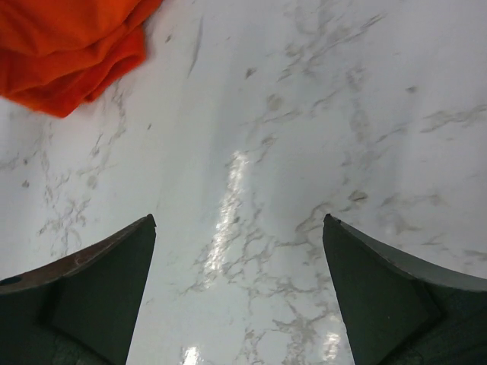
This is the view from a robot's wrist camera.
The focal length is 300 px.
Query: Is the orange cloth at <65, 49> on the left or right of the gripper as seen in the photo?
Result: left
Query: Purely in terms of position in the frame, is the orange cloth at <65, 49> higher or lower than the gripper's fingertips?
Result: higher
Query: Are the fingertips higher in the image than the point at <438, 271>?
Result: yes
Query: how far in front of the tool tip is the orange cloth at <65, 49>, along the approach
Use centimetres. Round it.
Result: 16
